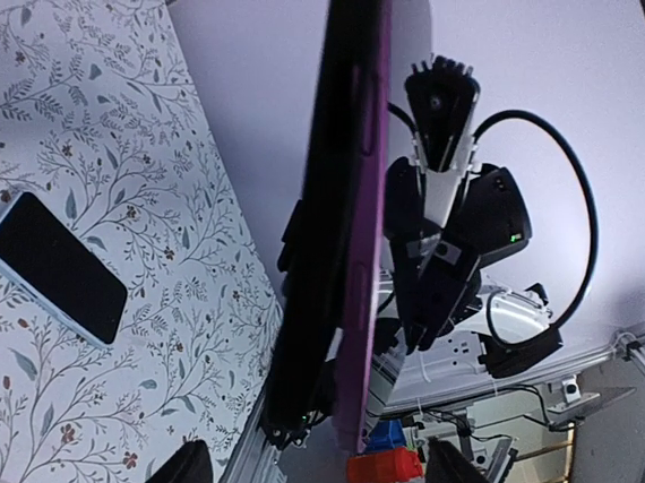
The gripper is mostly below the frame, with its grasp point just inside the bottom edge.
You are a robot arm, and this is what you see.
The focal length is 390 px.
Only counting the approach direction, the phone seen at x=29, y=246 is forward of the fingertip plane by 168 mm.
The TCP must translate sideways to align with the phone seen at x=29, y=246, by 229 mm left.
